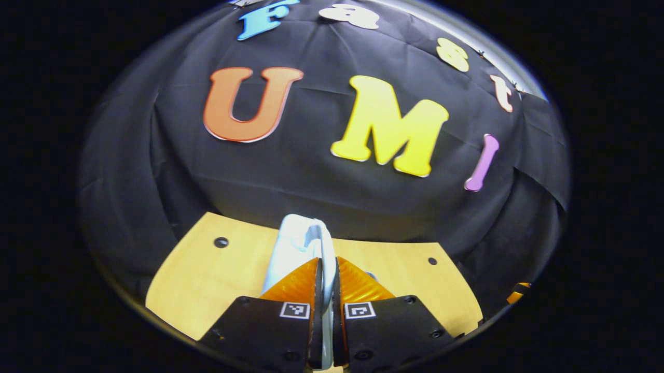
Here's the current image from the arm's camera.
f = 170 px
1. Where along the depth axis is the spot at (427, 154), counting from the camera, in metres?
0.477 m
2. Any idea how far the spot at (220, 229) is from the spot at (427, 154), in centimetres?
77.7 cm
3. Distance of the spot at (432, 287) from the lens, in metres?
0.417 m
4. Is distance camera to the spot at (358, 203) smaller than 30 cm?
no
